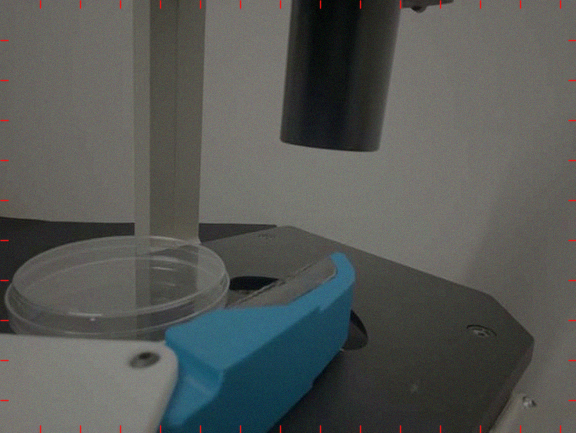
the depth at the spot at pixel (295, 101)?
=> 16.4 cm
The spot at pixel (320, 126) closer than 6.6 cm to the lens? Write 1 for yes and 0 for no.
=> 0
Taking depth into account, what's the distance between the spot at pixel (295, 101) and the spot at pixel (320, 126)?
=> 1.5 cm
